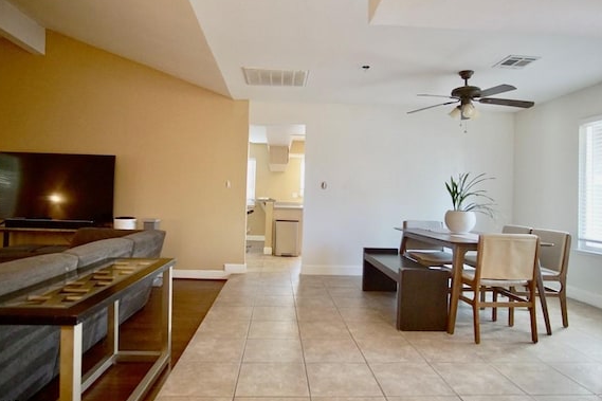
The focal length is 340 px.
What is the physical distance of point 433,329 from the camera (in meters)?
2.93

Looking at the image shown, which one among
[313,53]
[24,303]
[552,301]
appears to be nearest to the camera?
[24,303]

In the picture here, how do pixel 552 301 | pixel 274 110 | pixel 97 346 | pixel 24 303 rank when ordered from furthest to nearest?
pixel 274 110 → pixel 552 301 → pixel 97 346 → pixel 24 303

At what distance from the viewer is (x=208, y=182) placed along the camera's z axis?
4806mm

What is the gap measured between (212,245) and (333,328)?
251cm

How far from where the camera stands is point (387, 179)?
199 inches

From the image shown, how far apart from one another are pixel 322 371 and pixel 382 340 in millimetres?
728

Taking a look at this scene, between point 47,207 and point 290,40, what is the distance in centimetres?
388

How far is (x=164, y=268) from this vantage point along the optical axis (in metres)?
2.09

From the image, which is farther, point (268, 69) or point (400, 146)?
point (400, 146)

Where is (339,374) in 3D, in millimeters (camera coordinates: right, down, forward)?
(239, 1089, 2152)

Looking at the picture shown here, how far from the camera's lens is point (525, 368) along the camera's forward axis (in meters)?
2.30

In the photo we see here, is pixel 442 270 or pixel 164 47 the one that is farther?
pixel 164 47

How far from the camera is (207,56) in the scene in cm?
347

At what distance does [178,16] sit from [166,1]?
0.17m

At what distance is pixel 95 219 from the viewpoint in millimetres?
4515

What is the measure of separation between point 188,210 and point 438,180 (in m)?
3.70

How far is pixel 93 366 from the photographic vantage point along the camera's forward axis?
2.16 meters

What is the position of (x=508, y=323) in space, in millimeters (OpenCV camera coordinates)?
(1908, 1128, 3157)

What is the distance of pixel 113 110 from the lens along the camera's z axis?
4.71 m

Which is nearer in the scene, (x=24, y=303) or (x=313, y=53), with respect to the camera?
(x=24, y=303)

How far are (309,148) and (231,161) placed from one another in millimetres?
1148

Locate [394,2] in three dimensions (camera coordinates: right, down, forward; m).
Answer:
(0.55, -1.16, 1.97)
